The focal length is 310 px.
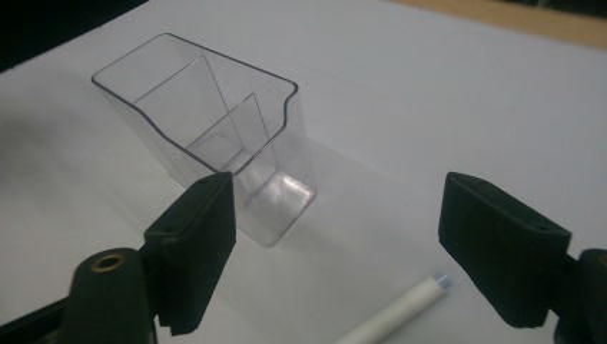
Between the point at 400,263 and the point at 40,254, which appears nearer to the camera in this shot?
the point at 400,263

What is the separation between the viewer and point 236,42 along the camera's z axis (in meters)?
0.402

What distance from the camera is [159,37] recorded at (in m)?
0.219

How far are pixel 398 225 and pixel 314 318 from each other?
85mm

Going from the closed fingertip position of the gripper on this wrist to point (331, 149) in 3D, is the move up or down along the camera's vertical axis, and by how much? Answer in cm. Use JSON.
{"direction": "up", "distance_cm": 2.6}

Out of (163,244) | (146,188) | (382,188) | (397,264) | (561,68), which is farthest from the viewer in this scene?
(561,68)

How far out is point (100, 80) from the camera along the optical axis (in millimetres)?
201

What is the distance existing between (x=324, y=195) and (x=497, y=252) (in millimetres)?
171

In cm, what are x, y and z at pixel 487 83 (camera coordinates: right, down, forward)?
(17.7, -8.4, 29.7)

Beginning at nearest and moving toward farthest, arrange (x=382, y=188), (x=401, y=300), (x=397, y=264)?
(x=401, y=300) → (x=397, y=264) → (x=382, y=188)

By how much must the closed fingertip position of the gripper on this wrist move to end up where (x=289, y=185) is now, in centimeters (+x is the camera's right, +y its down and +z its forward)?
(-1.7, 0.2, 9.0)

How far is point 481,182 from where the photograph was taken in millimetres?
87

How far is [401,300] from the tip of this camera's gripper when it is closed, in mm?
108

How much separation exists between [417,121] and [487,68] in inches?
4.16

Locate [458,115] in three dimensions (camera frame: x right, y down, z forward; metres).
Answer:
(0.139, -0.050, 0.277)

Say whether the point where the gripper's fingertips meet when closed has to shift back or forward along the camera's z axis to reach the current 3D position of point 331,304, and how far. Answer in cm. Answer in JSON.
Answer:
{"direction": "forward", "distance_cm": 8.1}

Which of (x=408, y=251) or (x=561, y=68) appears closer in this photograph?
(x=408, y=251)

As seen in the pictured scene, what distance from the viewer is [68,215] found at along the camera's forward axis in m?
0.262

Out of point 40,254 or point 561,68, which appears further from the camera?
point 561,68

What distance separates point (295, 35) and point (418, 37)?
149mm

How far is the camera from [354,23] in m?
0.393

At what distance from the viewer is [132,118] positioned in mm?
194

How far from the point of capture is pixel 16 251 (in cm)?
24.6

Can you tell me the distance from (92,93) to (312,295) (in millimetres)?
356

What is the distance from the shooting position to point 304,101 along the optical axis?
31.4 cm

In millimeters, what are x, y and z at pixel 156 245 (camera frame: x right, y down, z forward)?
(-30, 15, 64)
